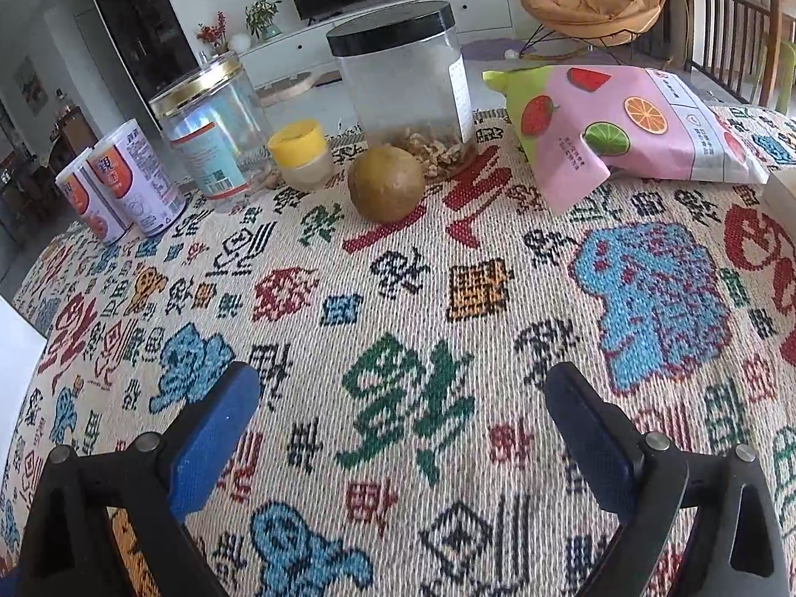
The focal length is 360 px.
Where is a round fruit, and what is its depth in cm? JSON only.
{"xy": [386, 178], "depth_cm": 20.7}
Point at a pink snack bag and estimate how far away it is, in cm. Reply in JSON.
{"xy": [585, 123], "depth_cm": 17.6}
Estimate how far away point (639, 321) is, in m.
0.141
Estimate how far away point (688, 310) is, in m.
0.134
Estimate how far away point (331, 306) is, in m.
0.198
